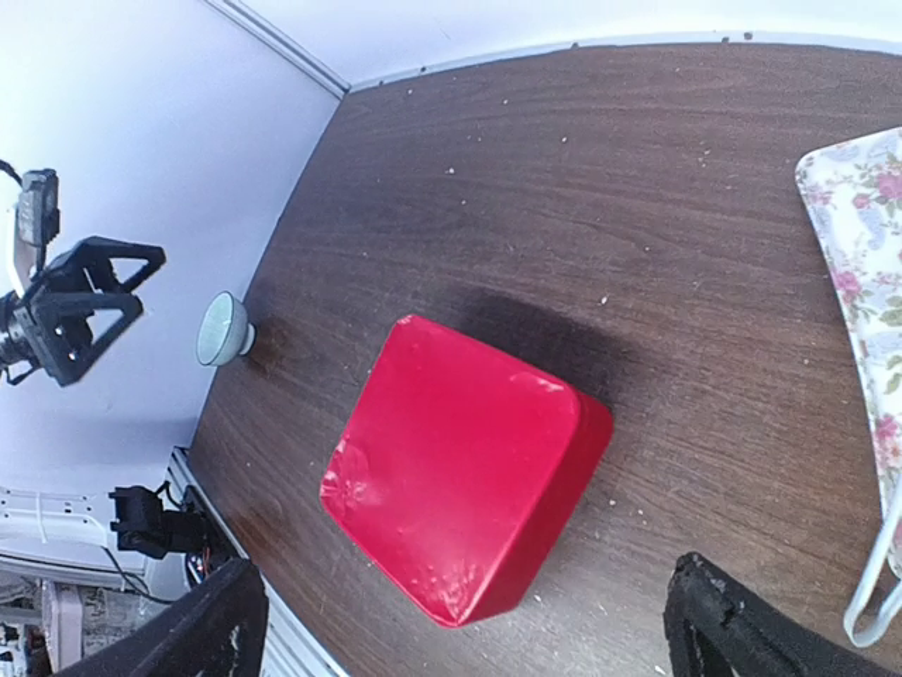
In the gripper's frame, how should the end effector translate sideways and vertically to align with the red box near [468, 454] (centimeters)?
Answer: right 0.5 cm; down 11.1 cm
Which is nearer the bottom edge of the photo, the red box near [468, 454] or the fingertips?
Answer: the fingertips
